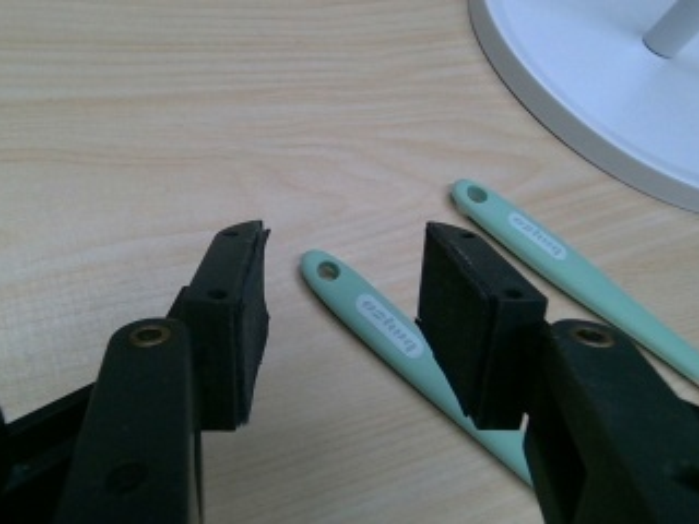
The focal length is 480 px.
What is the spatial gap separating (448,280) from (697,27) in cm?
25.2

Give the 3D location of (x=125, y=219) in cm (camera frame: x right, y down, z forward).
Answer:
(-7.0, -1.3, 14.3)

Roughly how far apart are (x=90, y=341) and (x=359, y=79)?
0.488ft

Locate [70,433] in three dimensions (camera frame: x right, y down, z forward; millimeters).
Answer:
(-40, 25, 65)

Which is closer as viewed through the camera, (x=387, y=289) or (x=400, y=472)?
(x=400, y=472)

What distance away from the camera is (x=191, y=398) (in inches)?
2.35

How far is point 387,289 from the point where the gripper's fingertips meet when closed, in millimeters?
46

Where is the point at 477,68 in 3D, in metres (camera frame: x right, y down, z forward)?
(0.061, -0.093, 0.232)

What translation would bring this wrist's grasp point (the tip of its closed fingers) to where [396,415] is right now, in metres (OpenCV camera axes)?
(0.012, 0.037, 0.025)

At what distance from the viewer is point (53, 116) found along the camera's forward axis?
0.152 meters

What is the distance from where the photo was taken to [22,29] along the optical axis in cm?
16.6

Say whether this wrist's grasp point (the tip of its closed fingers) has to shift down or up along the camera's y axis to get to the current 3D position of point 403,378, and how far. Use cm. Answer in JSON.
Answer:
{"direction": "down", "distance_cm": 2.8}

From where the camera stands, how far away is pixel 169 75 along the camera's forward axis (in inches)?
6.92

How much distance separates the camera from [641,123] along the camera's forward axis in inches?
8.98

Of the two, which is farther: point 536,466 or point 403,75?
point 403,75

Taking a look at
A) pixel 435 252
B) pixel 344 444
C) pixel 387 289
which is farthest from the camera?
pixel 387 289

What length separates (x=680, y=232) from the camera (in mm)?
215

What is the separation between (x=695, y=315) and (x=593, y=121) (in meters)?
0.090

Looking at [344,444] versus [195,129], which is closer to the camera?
[344,444]

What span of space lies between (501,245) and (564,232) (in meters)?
0.032

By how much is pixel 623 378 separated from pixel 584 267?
12.0 centimetres

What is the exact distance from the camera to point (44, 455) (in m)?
0.061

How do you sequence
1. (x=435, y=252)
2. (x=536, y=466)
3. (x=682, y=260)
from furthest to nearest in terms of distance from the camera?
1. (x=682, y=260)
2. (x=435, y=252)
3. (x=536, y=466)

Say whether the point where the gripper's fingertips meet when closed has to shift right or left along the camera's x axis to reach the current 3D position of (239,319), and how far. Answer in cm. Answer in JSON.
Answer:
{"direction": "left", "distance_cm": 1.9}

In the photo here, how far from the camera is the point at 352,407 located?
136mm

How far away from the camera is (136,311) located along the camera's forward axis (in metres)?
0.130

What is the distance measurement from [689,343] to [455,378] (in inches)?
5.08
